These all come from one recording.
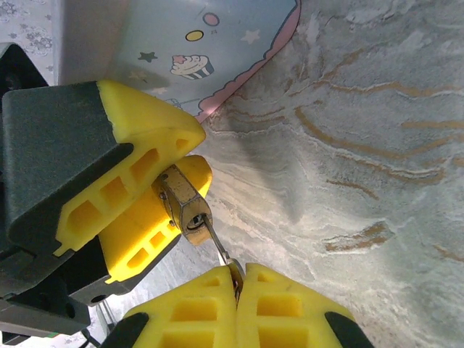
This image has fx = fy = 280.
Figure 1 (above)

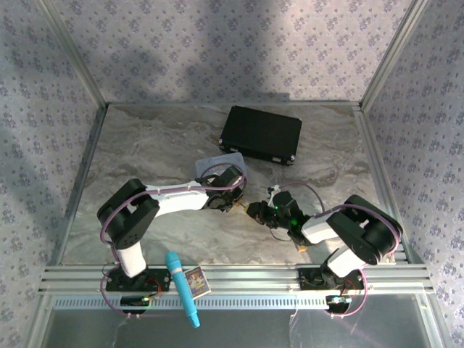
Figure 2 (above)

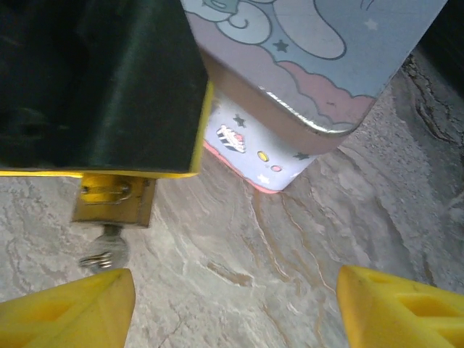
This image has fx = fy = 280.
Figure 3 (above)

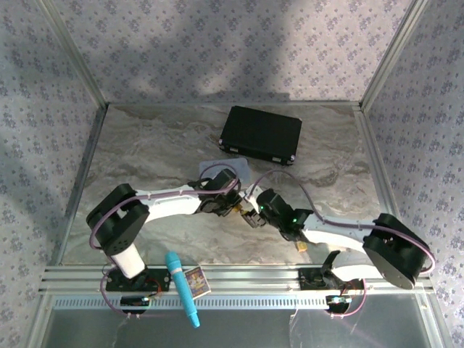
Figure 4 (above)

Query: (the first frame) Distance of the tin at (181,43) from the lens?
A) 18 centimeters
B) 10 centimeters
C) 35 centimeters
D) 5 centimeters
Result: B)
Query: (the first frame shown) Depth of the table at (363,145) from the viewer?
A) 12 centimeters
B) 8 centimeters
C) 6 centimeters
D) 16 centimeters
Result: B)
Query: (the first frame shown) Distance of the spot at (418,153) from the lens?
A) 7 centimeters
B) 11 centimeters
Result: A)
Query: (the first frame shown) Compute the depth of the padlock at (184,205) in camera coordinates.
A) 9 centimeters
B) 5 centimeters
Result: A)
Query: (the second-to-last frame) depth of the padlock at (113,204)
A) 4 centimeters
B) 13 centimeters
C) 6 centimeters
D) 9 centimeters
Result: D)
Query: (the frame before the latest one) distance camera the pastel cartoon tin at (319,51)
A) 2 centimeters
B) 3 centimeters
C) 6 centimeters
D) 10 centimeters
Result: D)
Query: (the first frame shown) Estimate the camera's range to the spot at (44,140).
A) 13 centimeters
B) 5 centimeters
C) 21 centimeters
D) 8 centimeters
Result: D)
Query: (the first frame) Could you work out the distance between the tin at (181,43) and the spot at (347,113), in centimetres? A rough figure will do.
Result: 6 centimeters
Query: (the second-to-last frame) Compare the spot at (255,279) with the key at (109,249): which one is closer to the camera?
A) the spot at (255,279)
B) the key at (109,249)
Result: B)
